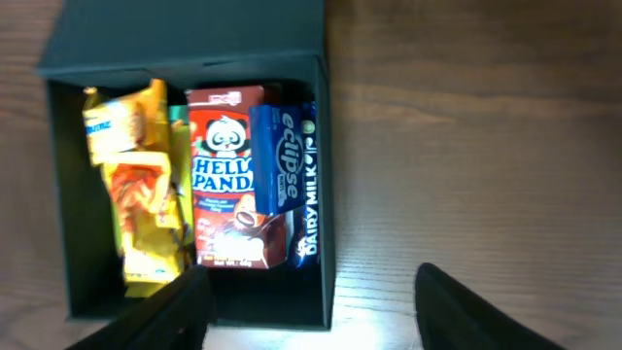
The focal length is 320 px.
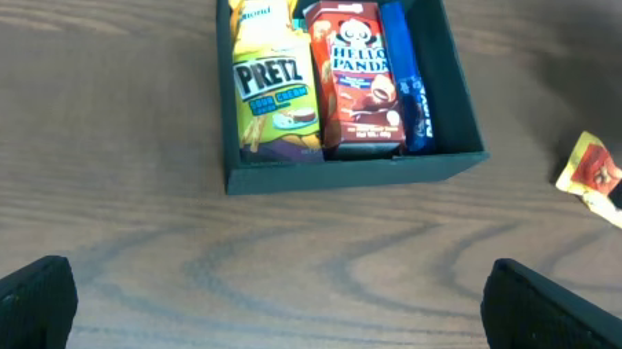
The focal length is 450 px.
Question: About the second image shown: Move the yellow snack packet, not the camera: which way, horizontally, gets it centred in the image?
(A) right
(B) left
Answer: B

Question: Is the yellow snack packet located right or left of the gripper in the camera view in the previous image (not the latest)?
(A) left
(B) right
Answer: A

